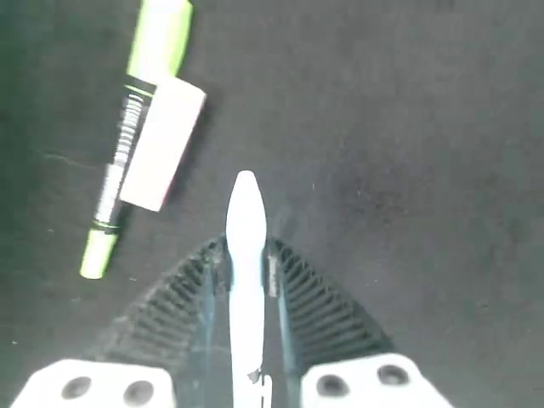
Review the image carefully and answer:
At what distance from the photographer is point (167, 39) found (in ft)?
0.561

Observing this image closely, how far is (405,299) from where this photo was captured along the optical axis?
22.6 cm

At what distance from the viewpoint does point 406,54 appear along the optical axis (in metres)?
0.191

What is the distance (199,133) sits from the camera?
19.2 cm

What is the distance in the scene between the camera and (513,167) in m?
0.211

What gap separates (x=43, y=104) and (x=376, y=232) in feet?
0.590

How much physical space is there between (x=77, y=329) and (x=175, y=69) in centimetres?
14.8

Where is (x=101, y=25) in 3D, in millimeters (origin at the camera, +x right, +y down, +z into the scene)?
(-75, -79, 175)

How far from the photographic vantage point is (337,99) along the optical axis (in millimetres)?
194

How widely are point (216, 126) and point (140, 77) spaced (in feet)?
0.133

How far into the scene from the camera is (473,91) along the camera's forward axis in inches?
7.81

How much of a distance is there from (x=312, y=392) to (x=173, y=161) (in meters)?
0.131

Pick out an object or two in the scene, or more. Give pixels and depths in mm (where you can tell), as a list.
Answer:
- slim white stick [245, 205]
- green highlighter [137, 127]: 179 mm
- pink eraser [163, 144]: 178 mm

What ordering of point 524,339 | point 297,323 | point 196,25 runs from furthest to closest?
point 524,339 > point 196,25 > point 297,323

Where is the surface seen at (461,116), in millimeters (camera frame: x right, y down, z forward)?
(101, -43, 202)

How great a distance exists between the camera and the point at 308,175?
0.203 m

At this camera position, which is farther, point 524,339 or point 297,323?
point 524,339

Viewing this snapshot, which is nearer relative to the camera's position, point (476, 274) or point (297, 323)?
point (297, 323)
